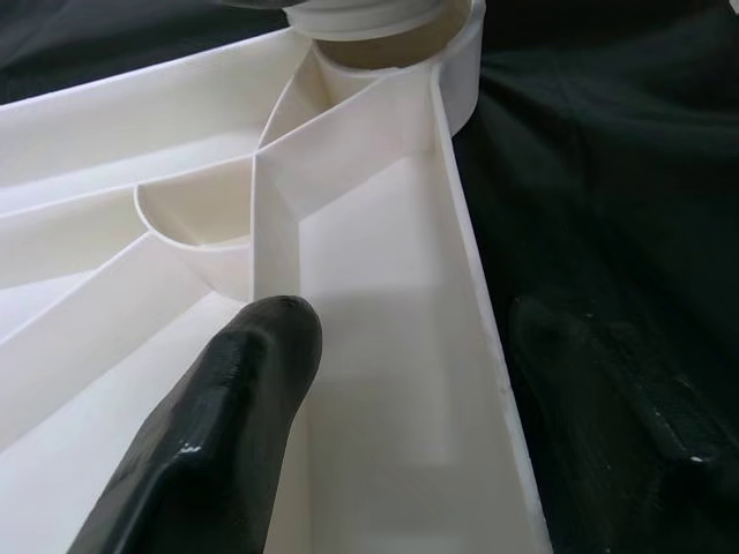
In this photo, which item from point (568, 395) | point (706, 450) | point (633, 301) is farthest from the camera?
point (633, 301)

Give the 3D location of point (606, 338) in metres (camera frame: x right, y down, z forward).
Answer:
(0.034, 0.009, 0.069)

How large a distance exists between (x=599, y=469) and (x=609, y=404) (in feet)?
0.037

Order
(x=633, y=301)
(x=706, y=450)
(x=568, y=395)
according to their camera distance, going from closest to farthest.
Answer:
(x=706, y=450) → (x=568, y=395) → (x=633, y=301)

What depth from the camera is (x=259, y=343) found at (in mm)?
73

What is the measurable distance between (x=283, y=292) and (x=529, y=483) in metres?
0.067

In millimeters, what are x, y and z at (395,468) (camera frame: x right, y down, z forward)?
(4, 40, 96)

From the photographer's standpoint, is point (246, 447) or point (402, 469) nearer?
point (246, 447)

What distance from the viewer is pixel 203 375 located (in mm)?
65

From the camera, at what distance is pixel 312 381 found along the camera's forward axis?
113 mm

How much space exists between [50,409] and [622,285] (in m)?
0.161

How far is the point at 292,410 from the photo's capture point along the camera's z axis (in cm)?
9.0

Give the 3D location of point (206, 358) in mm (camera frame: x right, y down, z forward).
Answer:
(-25, 12, 69)

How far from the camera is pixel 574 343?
0.073m

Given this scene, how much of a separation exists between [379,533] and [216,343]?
0.053 m

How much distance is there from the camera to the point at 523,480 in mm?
84

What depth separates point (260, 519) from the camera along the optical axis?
66 millimetres

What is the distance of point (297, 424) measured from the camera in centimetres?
9.7

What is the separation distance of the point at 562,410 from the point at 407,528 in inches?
1.53

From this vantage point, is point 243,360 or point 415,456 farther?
point 415,456

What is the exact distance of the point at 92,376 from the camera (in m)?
0.139

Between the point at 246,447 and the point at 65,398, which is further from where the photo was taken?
the point at 65,398
